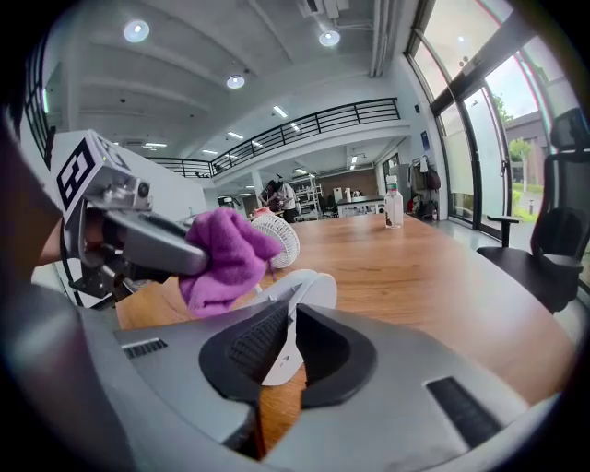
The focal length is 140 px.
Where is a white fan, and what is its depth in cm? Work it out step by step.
Pixel: (271, 225)
Edges: (266, 214), (291, 264)
Span in the image = √((291 − 266)² + (264 − 214)²) = 56 px
Actual span ≈ 13.5 cm
Distance from the camera = focal length × actual span / span in the image = 140 × 13.5 / 56 = 33.8 cm
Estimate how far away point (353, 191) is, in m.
5.41
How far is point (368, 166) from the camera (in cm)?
499.7
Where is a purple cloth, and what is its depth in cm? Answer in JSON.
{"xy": [238, 250], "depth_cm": 10.2}
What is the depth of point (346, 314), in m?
0.08
